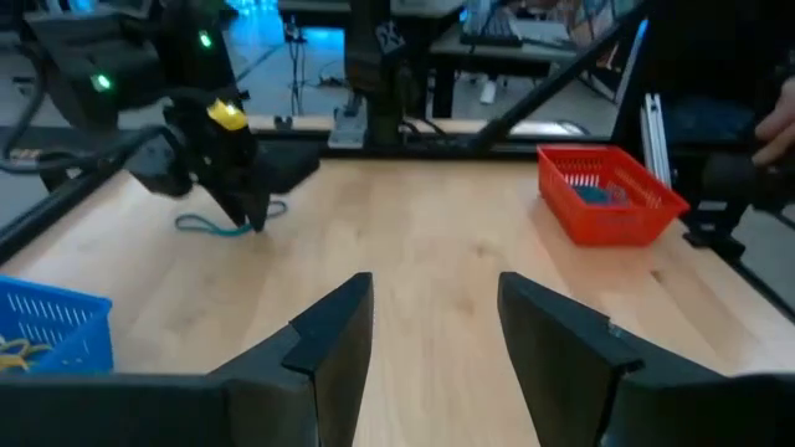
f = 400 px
In the wrist camera image, what side-to-side and up-down translation aligns the tool tip with the blue basket near 51,316, in cm? Tell me briefly. Roughly 26 cm to the left and 10 cm down.
What's the z-distance of the red basket near 625,224 from the camera, in cm? Answer in a sentence. It's 41 cm away.
From the fingertips, how far forward (along the gripper axis) is the blue basket near 51,316, in cm? Tell me briefly. Approximately 14 cm.
